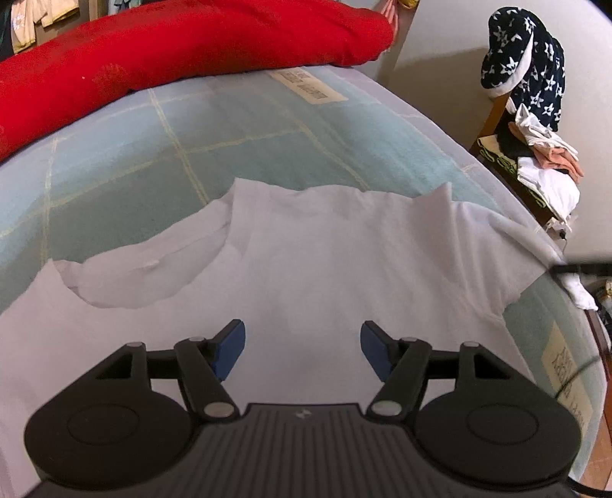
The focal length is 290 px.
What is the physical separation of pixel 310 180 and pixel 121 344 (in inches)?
8.40

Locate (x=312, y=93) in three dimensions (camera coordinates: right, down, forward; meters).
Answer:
(0.018, -0.259, 0.388)

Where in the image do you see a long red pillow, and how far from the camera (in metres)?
(172, 50), 0.297 metres

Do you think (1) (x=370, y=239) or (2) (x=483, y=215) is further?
(2) (x=483, y=215)

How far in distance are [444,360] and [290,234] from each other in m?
0.155

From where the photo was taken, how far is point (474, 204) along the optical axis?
0.309 m

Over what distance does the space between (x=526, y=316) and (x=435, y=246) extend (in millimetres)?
132

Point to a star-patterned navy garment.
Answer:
(524, 65)

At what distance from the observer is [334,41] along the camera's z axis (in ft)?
1.407

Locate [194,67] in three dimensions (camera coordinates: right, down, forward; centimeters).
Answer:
(-16.3, -29.5, 34.2)

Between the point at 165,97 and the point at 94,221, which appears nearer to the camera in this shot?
the point at 94,221

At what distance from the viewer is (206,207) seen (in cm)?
21.6

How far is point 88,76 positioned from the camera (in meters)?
0.240

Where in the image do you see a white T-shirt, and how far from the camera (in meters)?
[306,261], 0.208 meters

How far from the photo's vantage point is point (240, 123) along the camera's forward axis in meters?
0.306

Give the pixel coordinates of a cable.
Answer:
(570,379)

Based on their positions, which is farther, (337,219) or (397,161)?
(397,161)

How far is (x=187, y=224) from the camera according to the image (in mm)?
205

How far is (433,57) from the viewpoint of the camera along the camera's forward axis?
1.081 m

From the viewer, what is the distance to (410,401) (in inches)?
2.44
